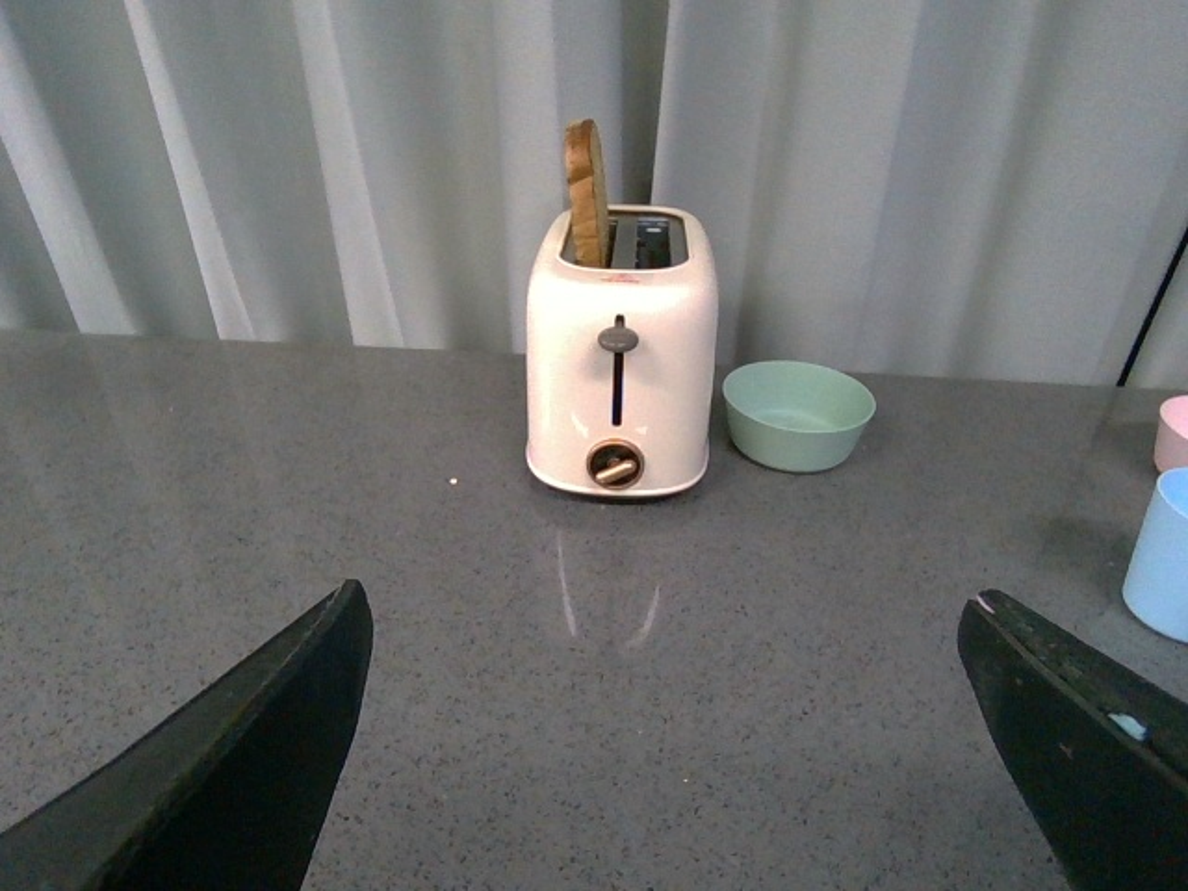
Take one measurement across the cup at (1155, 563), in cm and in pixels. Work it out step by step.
Physical size ~ 8.6 cm
Edge pixels: (1155, 489), (1155, 630)
Size in pixels = 630 - 489 = 141 px
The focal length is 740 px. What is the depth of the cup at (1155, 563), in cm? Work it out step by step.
Distance = focal length * physical size / size in pixels = 740 * 8.6 / 141 = 45.1 cm
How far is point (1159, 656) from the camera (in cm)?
42.1
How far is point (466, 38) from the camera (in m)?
0.626
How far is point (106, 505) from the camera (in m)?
0.538
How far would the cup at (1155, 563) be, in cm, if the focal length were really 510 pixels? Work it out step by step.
Distance = focal length * physical size / size in pixels = 510 * 8.6 / 141 = 31.1 cm
